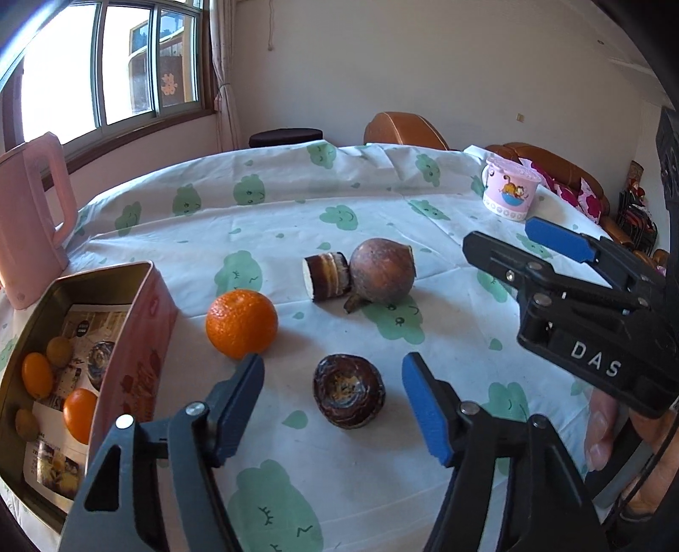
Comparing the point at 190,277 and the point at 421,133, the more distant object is the point at 421,133.
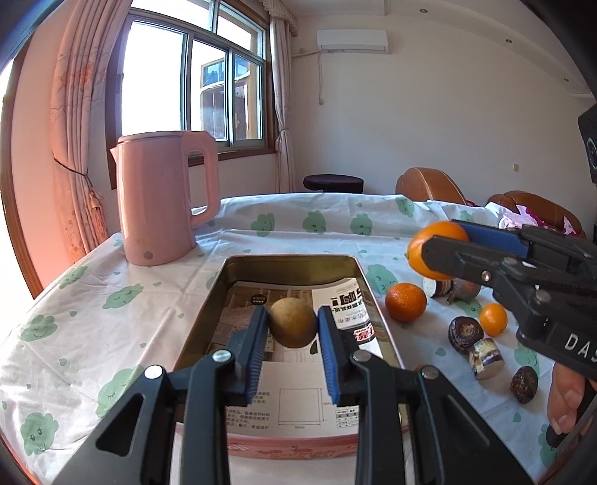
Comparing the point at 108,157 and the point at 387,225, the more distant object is the point at 108,157.
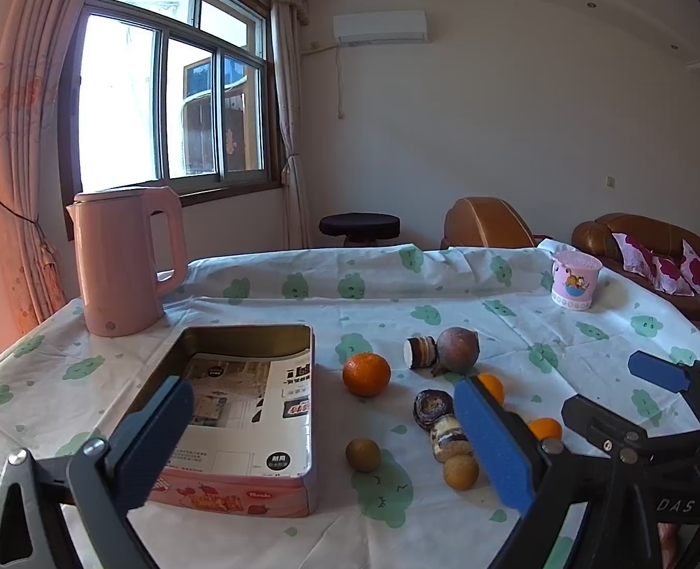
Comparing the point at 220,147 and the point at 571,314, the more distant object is the point at 220,147.
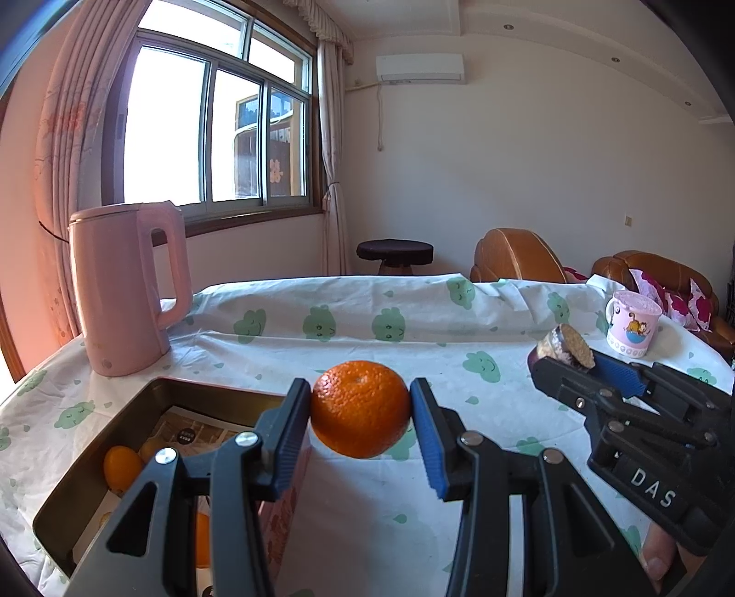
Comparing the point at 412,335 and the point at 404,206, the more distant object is the point at 404,206.
